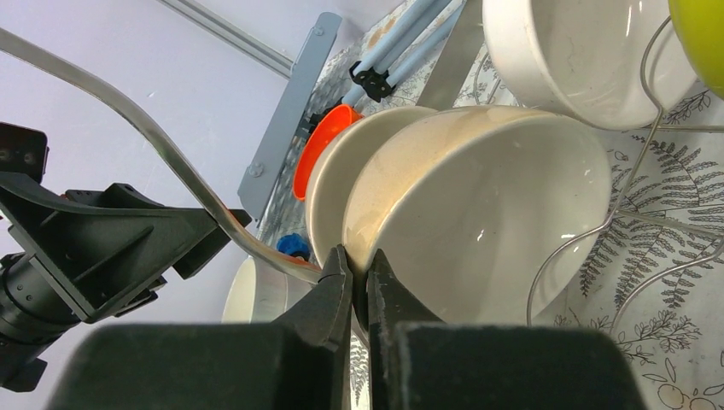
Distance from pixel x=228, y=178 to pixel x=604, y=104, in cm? The distance from pixel x=604, y=104 to pixel x=228, y=178 is 71.0 cm.
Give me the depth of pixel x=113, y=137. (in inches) From the viewpoint of this photo, pixel x=113, y=137 is 25.9 in away.
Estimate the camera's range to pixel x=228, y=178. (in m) Pixel x=228, y=178 sits 0.759 m from the camera.
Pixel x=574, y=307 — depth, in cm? The range from the camera to pixel x=574, y=307 is 20.3 cm.
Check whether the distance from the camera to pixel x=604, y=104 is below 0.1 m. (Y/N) N.
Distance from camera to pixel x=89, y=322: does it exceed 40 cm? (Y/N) N.
